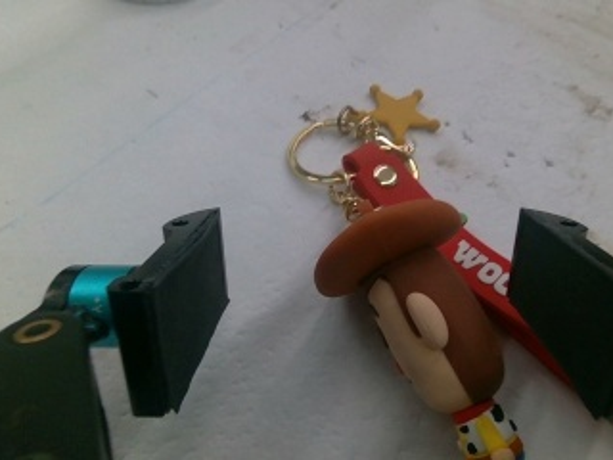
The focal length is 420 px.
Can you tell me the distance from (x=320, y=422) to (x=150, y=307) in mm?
53

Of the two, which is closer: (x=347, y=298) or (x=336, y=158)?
(x=347, y=298)

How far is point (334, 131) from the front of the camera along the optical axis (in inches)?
5.79

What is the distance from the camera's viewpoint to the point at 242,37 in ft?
0.572

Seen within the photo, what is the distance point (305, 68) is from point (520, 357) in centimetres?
12.8

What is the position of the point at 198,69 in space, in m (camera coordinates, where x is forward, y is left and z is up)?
(0.162, 0.041, 0.061)

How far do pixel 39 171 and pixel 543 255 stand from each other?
14.2 centimetres

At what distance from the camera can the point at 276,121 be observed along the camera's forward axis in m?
0.149

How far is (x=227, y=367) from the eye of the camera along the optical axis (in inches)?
4.02

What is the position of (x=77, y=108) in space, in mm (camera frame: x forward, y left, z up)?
(148, 79, 42)

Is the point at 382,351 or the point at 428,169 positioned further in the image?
the point at 428,169

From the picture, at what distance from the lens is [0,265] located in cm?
11.5

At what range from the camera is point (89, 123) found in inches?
5.68

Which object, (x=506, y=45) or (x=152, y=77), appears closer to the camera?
(x=152, y=77)

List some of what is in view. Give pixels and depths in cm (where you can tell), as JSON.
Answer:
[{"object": "gold ring", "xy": [313, 152]}, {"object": "red strap", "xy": [485, 263], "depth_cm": 11.3}, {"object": "gold star", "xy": [403, 110], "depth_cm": 15.3}, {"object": "brown hat", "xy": [387, 242], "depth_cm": 8.6}]

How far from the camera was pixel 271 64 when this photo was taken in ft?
0.545

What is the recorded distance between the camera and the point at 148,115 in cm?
14.7

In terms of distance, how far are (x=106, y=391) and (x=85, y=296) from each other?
0.032 m
